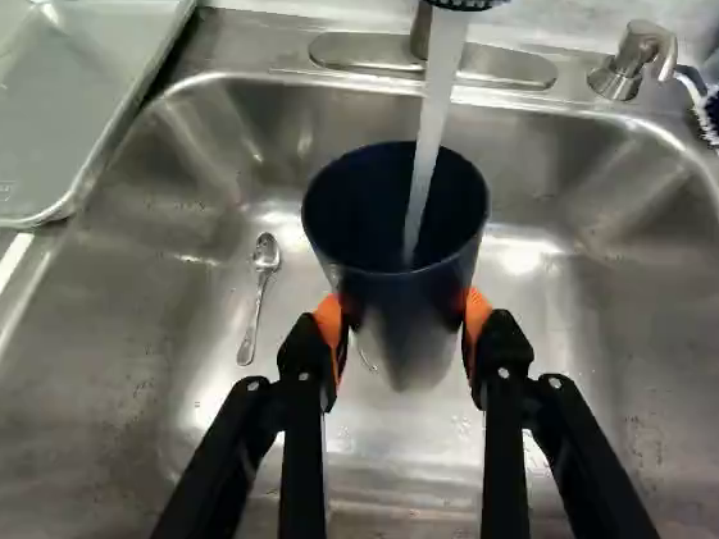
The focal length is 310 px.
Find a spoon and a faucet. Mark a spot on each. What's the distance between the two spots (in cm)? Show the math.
Spoon: pixel (265, 256), depth ≈ 42.1 cm
Faucet: pixel (647, 42), depth ≈ 27.4 cm
Difference in the image plane ≈ 46.0 cm
Depth difference = 42.1 - 27.4 = 14.7 cm
Distance = √(difference in the image plane² + depth difference²) = √(46.0² + 14.7²) = 48.3 cm
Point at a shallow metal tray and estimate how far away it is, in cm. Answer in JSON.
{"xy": [74, 42], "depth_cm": 30.0}
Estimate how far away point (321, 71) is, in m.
0.310
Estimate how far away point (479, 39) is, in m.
0.352
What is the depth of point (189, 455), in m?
0.331
